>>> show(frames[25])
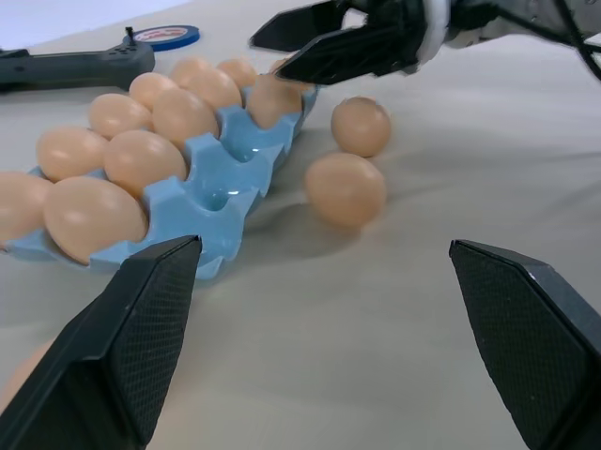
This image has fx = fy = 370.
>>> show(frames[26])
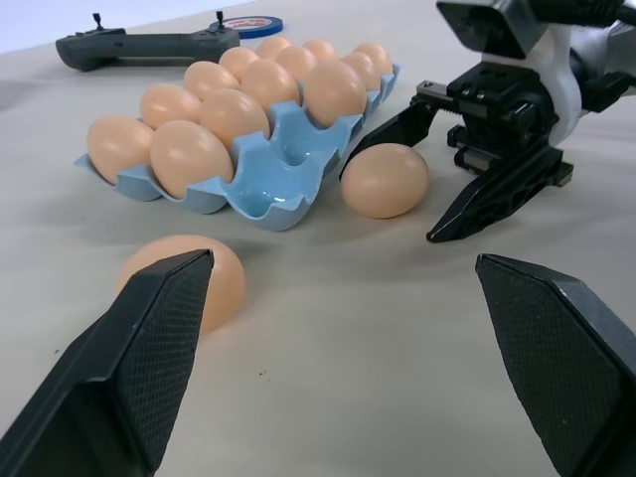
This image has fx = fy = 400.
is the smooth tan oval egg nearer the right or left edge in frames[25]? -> left
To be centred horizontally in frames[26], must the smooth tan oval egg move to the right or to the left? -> right
